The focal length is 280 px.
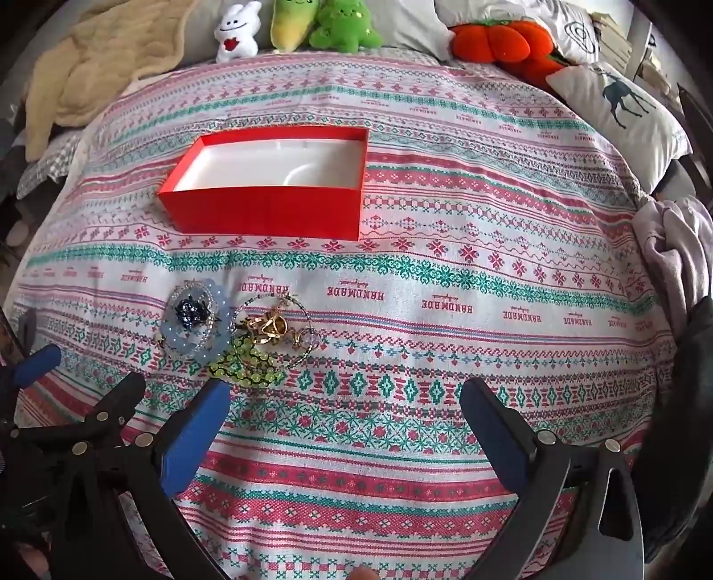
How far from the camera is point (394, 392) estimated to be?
0.17 meters

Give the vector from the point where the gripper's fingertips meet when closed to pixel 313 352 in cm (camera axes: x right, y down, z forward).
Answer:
(-2.6, -0.1, 6.0)

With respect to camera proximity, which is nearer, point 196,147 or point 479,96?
point 196,147

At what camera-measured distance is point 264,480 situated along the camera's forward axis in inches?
5.27

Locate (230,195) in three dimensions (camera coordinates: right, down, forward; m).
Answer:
(-0.093, -0.083, 0.190)

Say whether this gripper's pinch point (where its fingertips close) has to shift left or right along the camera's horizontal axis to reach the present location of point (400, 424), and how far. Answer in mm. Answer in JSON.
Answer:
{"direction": "right", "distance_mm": 32}

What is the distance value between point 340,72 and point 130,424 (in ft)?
1.73

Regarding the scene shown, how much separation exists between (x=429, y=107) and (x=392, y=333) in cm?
35.3

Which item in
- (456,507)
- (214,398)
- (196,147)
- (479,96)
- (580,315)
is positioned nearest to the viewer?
(214,398)

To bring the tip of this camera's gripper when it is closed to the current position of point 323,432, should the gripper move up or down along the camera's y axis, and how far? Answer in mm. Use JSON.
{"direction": "down", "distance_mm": 43}

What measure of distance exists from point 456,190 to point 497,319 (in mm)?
143

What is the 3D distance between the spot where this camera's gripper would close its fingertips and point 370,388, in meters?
0.05

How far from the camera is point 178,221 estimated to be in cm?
22.2

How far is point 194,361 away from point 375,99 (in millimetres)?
410

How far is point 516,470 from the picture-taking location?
0.193ft

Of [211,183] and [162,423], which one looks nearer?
[162,423]

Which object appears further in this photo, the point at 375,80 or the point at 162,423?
the point at 375,80

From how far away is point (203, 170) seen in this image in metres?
0.23

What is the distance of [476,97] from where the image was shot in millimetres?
330

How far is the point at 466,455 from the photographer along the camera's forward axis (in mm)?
150

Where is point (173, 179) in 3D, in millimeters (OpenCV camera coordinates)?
(-166, -115, 202)

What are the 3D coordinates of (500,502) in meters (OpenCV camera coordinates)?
(0.106, 0.140, 0.130)

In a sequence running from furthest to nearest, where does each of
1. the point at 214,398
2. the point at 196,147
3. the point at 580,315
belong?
the point at 196,147 → the point at 580,315 → the point at 214,398

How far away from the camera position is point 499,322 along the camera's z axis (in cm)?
19.8

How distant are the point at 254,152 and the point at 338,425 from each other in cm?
25.4

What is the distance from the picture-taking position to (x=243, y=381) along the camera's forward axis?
17.4 cm

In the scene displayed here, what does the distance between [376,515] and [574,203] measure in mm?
414
